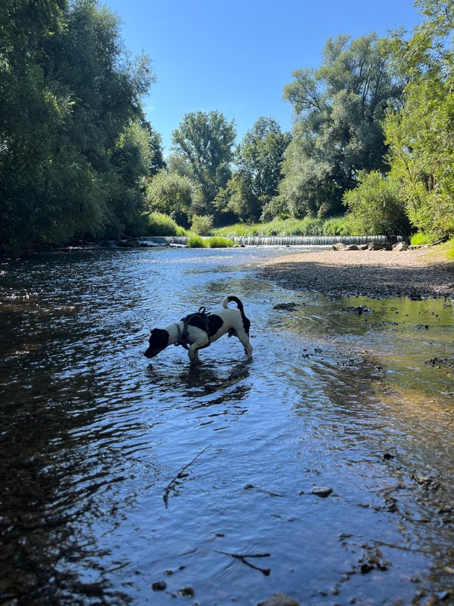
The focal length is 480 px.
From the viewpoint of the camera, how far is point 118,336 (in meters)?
9.26

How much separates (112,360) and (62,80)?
2992cm

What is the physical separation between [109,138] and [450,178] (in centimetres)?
2644

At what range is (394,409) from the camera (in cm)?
537

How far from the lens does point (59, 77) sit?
31002mm

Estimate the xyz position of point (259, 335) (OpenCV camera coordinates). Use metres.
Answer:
(0.64, 0.62, 9.31)

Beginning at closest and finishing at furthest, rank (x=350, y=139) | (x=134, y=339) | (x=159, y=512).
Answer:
(x=159, y=512) < (x=134, y=339) < (x=350, y=139)

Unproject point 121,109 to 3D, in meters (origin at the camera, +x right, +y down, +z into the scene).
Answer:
(-9.05, -16.54, 40.06)

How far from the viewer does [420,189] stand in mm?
29676

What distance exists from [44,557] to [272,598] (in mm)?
1414

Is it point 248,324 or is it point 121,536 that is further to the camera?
point 248,324

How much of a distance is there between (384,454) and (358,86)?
199 ft

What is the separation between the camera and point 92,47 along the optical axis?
3322 cm

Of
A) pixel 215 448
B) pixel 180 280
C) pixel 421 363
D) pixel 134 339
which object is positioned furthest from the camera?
pixel 180 280

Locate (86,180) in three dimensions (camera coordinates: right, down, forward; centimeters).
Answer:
(-891, -776, 2987)

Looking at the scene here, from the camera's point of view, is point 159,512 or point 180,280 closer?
point 159,512

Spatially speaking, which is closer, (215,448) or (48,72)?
(215,448)

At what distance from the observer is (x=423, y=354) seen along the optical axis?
7621 mm

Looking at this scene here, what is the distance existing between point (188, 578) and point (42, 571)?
856mm

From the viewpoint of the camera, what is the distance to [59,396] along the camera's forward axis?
5964 mm

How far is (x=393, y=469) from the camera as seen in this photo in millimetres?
4026

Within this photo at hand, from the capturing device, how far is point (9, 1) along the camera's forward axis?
59.5 feet

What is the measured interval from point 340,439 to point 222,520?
67.6 inches
